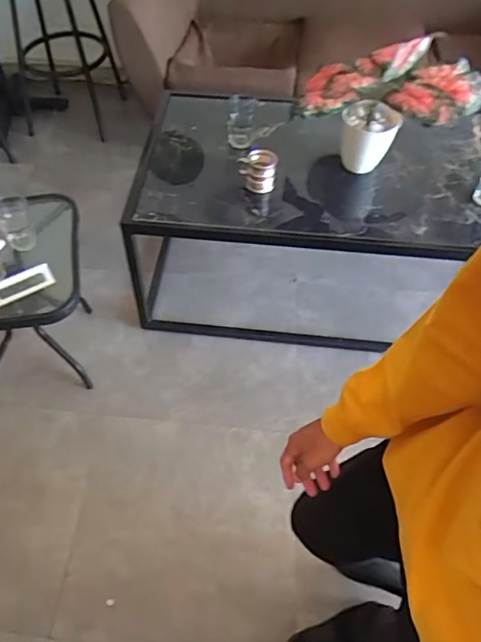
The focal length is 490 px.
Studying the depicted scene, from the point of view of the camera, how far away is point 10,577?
1235 mm

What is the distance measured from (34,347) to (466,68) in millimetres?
1414

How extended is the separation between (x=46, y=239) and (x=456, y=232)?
1.07 m

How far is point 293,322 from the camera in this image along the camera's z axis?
1.76 metres

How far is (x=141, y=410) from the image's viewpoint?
1513 millimetres

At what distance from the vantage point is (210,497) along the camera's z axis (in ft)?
4.51

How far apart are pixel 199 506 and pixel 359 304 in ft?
2.96

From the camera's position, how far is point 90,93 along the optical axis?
7.452ft

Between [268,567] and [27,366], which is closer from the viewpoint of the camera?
[268,567]

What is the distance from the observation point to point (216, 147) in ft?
4.81

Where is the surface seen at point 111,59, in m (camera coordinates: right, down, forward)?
(-0.675, -1.357, 2.525)

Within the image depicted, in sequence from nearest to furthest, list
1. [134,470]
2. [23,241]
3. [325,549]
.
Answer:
[325,549] < [23,241] < [134,470]

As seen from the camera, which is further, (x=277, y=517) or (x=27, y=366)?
(x=27, y=366)

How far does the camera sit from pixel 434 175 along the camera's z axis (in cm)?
139.8

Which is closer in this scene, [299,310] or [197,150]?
[197,150]

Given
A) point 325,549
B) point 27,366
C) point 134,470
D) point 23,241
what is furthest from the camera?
point 27,366

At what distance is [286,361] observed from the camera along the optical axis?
161.1 cm

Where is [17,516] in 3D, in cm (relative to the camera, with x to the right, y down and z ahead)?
(-61.3, 53.8, 130.7)

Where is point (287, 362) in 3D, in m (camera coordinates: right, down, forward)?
(0.149, 0.133, 1.613)

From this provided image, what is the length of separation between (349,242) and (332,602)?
2.922 ft

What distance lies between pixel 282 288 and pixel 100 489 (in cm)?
91.3

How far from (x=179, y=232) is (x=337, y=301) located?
2.398 ft

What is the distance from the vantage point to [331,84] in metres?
1.18
